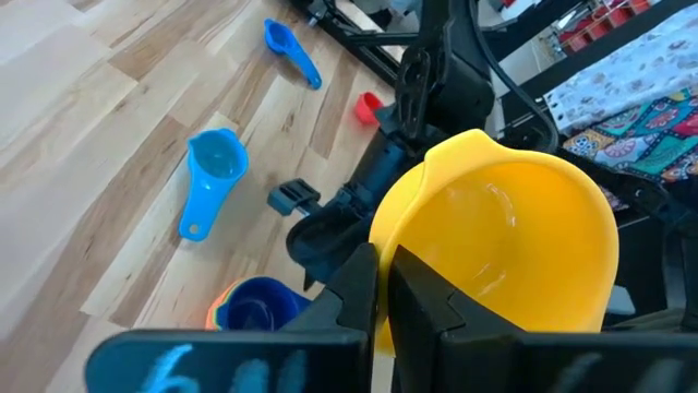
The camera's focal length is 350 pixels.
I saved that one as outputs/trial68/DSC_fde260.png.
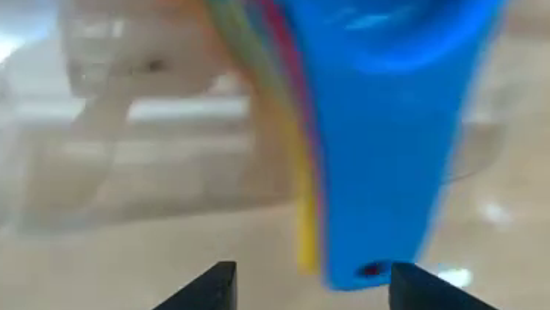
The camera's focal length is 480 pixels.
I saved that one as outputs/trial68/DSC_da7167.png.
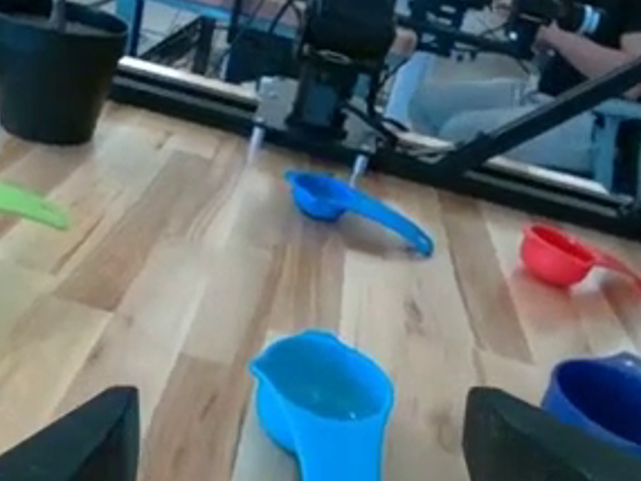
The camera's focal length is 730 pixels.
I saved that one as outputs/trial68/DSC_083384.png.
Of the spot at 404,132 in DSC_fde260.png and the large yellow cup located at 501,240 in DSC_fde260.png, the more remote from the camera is the spot at 404,132 in DSC_fde260.png.
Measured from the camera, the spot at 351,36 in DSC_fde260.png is 0.722 m away.
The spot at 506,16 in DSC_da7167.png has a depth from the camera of 0.191 m.
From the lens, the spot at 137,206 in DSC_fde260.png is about 0.363 m away.
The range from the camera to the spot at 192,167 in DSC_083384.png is 0.641 m.
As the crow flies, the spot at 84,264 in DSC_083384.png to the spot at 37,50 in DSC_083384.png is 0.202 m.
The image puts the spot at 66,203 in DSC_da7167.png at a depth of 0.191 m.
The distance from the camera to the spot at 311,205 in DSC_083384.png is 0.600 m.
